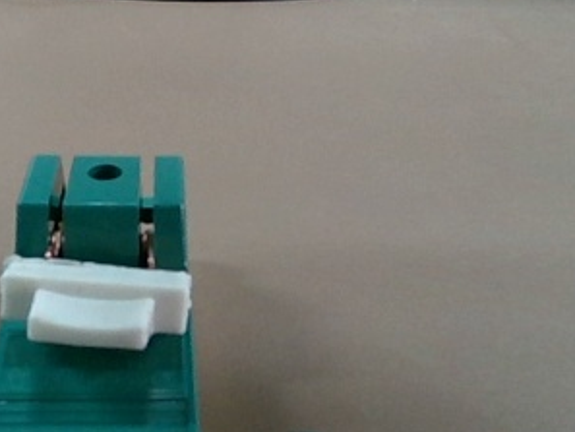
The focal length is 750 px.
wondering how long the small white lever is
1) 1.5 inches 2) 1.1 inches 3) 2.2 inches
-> 1
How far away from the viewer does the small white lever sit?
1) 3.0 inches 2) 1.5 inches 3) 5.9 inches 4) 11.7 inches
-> 3
